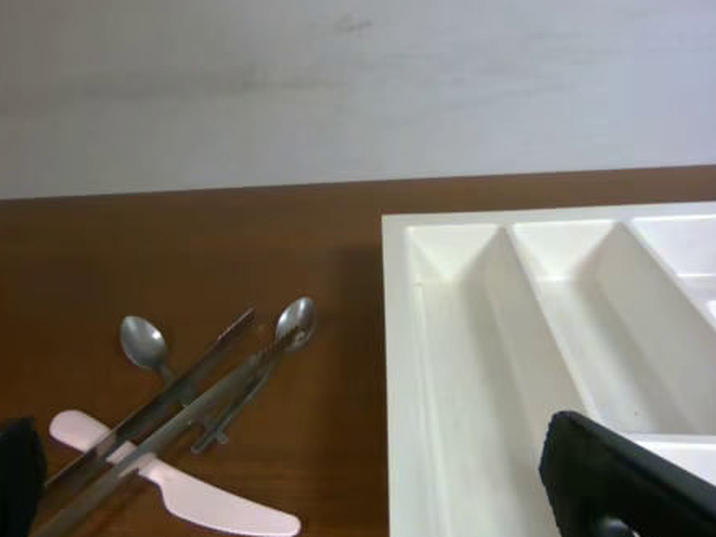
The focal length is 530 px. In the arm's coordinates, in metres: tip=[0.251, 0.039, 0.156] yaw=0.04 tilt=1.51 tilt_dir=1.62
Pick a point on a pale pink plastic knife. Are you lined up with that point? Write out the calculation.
Pale pink plastic knife: at (199, 501)
Spot straight below the gripper: below the image
Gap right in the image ≈ -0.068 m
Gap up in the image ≈ 0.107 m
Image right, in the arm's axes = (cos(yaw), sin(yaw)) = (cos(0.04), sin(0.04)) = (0.999, 0.040)
Image up, in the arm's axes = (-sin(yaw), cos(yaw)) = (-0.040, 0.999)
Move = gap right × image right + gap up × image up = -0.068 × (0.999, 0.040) + 0.107 × (-0.040, 0.999) = (-0.072, 0.104) m
Target = tip + move = (0.251, 0.039) + (-0.072, 0.104) = (0.179, 0.143) m
Distance to move = √((-0.072)² + 0.104²) = 0.126 m
Lined up (within 0.02 m)? 0.126 ≥ 0.02, so no
